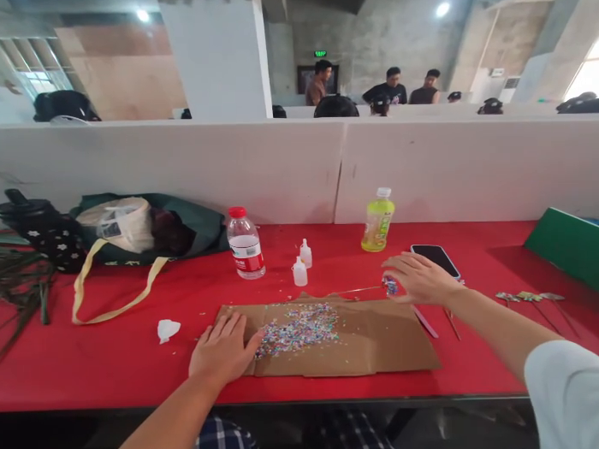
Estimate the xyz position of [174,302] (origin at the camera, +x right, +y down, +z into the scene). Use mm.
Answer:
(-262, 219, 558)

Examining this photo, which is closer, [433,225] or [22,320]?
[22,320]

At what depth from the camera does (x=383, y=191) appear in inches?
25.57

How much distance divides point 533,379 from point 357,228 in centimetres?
70.6

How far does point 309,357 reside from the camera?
0.399 meters

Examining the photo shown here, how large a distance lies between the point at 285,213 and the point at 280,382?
62.4 centimetres

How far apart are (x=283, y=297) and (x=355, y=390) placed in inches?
10.31

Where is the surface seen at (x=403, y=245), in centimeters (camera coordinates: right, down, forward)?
(29.2, 8.2, 74.8)

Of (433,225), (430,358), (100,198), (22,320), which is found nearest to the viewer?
(430,358)

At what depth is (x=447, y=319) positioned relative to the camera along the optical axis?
0.464 meters

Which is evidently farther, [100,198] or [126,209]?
[100,198]

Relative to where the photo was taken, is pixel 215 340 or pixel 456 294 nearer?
pixel 456 294

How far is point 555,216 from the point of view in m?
0.648

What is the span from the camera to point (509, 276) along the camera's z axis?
0.600m

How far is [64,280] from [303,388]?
0.670 metres

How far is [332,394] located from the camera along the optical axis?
0.346m

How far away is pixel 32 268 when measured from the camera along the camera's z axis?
737mm

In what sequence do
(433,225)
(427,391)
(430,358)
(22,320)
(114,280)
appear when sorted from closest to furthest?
1. (427,391)
2. (430,358)
3. (22,320)
4. (114,280)
5. (433,225)

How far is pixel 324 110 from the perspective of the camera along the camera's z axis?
111.6cm

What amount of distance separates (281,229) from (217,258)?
246mm

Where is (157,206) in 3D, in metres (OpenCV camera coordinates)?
(-0.362, -0.056, 0.728)

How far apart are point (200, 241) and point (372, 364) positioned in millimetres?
505

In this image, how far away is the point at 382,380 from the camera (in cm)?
36.1
